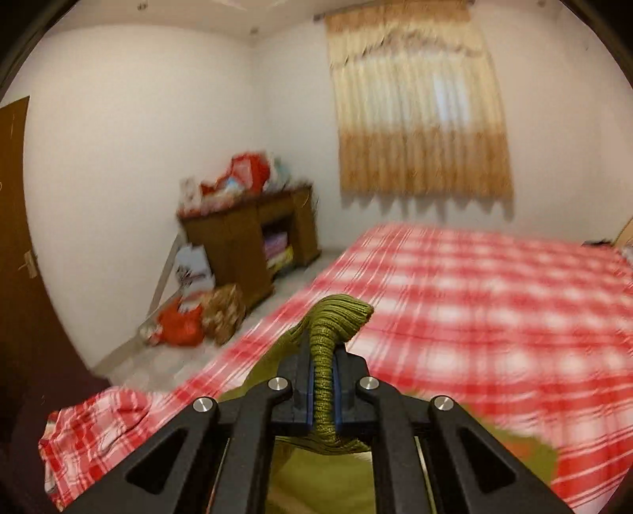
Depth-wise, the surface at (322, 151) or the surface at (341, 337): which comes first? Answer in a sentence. Comparing how far the surface at (322, 151) and the surface at (341, 337) are from the camera, the nearer is the surface at (341, 337).
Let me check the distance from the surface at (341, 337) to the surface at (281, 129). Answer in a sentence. The segment joining the surface at (341, 337) and the surface at (281, 129) has a length of 2.50 metres.
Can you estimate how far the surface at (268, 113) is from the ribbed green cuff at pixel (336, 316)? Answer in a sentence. Measured point to point, the ribbed green cuff at pixel (336, 316) and the surface at (268, 113) are 2.63 metres apart.
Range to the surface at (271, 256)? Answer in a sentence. Measured from the camera, the surface at (271, 256) is 1.91 metres away.
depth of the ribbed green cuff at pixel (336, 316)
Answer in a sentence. The ribbed green cuff at pixel (336, 316) has a depth from the camera of 0.11 metres.
